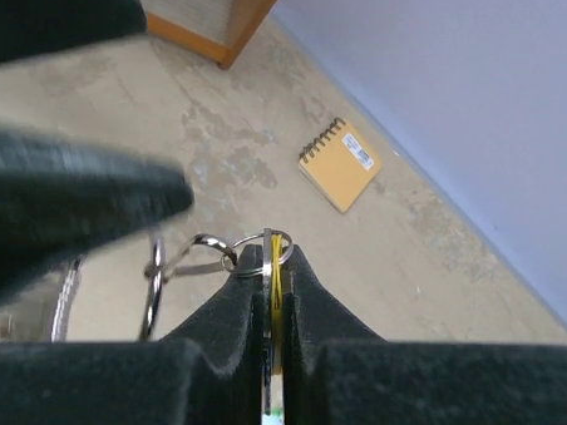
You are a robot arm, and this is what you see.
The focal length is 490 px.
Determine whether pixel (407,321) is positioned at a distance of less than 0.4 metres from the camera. No
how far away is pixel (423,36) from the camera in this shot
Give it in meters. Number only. 0.584
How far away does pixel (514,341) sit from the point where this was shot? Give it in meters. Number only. 0.656
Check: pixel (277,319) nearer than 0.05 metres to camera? No
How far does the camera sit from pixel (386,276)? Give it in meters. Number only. 0.585
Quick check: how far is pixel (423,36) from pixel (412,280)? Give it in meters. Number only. 0.293
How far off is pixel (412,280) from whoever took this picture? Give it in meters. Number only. 0.603
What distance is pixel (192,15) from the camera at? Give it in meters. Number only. 0.570
